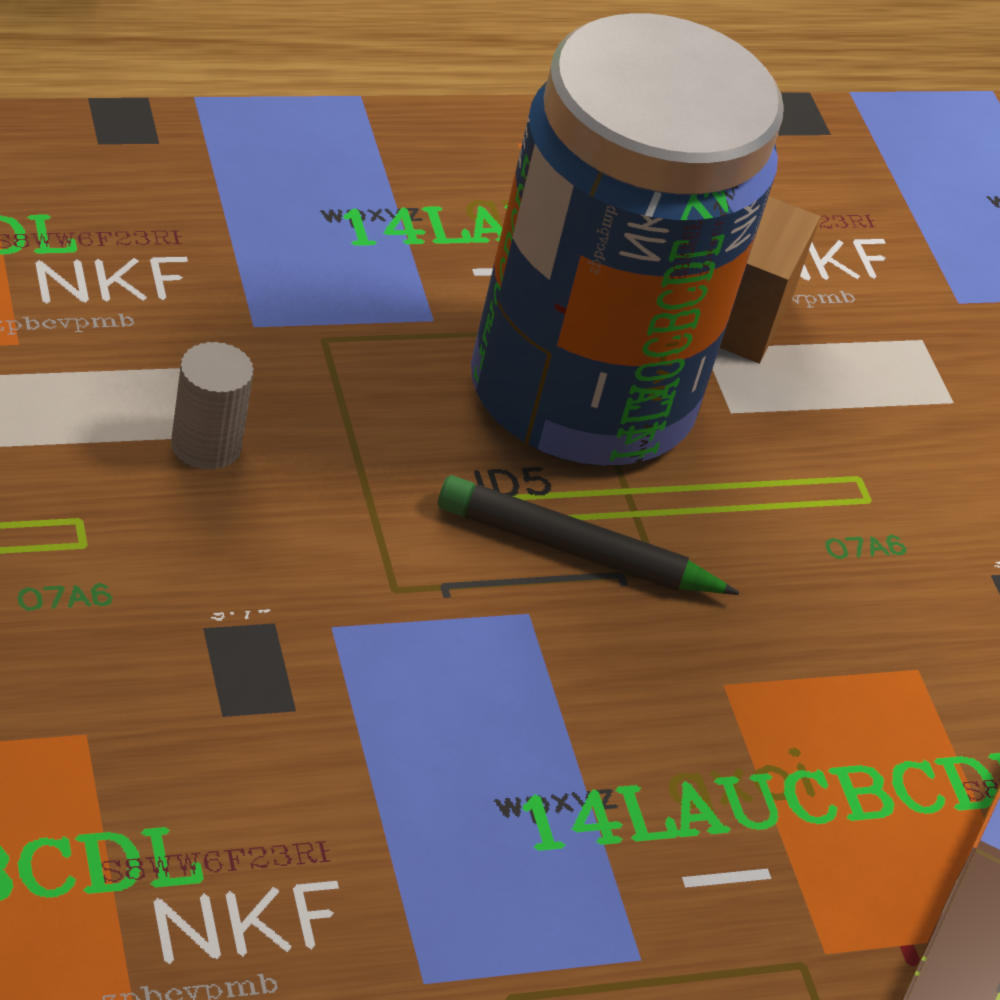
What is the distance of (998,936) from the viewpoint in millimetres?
690

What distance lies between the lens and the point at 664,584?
2.544 feet

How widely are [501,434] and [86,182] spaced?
166 mm

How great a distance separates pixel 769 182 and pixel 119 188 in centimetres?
22.9

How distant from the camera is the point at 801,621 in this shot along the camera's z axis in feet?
2.56

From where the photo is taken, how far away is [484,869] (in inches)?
27.43

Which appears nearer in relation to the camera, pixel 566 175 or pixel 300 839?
pixel 300 839

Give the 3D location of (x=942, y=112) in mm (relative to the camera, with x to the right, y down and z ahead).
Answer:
(163, -143, 974)

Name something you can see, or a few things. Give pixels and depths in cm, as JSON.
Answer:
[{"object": "pen", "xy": [576, 537], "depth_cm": 77.5}, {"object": "jar", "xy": [626, 237], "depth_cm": 73.9}]

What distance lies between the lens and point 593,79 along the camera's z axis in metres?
0.74

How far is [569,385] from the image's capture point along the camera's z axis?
30.76 inches

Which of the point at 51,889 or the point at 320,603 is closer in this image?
the point at 51,889

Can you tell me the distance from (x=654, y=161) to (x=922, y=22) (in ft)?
5.13

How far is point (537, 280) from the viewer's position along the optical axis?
76.5 cm

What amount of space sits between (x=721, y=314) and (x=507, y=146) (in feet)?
0.54

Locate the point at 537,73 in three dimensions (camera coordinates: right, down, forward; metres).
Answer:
(0.030, -0.336, 2.076)

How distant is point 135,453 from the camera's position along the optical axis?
77.9 cm

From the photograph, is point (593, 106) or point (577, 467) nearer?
point (593, 106)
